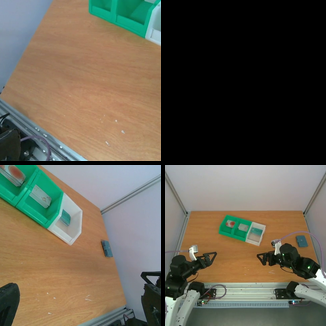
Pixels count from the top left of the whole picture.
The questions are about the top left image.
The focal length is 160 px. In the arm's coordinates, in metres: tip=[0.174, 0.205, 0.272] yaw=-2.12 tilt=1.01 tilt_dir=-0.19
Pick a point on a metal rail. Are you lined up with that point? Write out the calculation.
Metal rail: pixel (55, 159)
Where the gripper would land if lowered vertically: (156, 153)
Offset right in the image ~ -0.254 m
Offset up in the image ~ -0.011 m
Image right, in the arm's axes = (cos(yaw), sin(yaw)) = (cos(-2.12), sin(-2.12)) = (-0.522, -0.853)
Image up, in the arm's axes = (-sin(yaw), cos(yaw)) = (0.853, -0.522)
Move = offset right * image right + offset up * image up = -0.254 * (-0.522, -0.853) + (-0.011) * (0.853, -0.522) = (0.123, 0.222) m
Goal = tip + move = (0.174, 0.205) + (0.123, 0.222) = (0.297, 0.427) m
Distance to move = sqrt(0.123**2 + 0.222**2) = 0.254 m
Lined up (within 0.02 m)? 0.254 >= 0.02, so no
